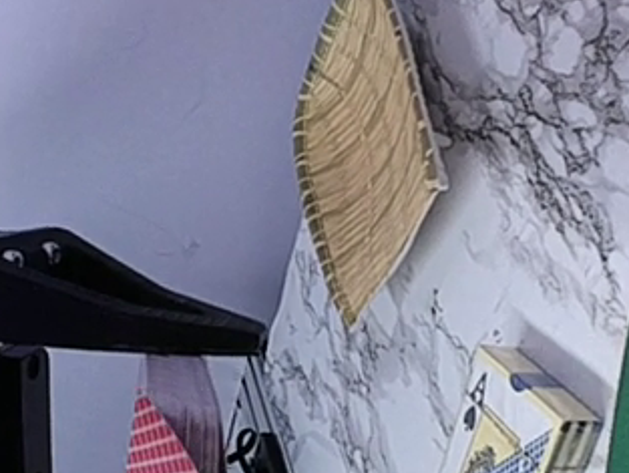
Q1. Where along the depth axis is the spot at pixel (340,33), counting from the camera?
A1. 0.478m

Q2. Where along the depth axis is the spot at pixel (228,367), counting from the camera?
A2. 0.736m

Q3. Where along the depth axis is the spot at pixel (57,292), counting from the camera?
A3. 0.145m

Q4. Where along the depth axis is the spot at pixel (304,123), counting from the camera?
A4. 0.516m

